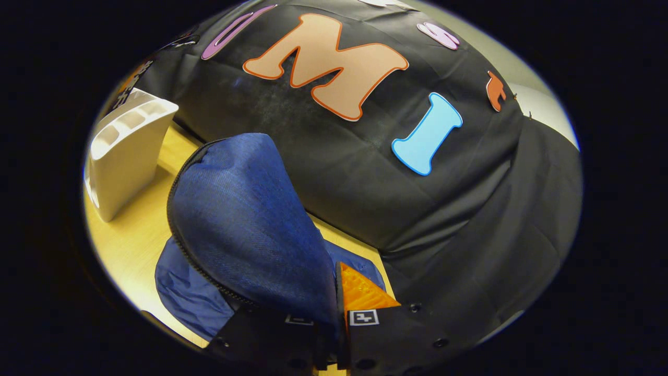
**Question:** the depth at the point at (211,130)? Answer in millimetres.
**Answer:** ~391 millimetres

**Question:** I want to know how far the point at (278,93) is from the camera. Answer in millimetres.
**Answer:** ~348 millimetres

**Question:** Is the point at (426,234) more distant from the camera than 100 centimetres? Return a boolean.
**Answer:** False

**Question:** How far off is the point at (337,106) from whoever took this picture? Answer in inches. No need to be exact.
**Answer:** ~15 inches

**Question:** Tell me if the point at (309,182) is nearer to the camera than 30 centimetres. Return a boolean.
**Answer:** False

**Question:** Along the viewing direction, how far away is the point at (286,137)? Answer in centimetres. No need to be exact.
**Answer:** ~41 centimetres

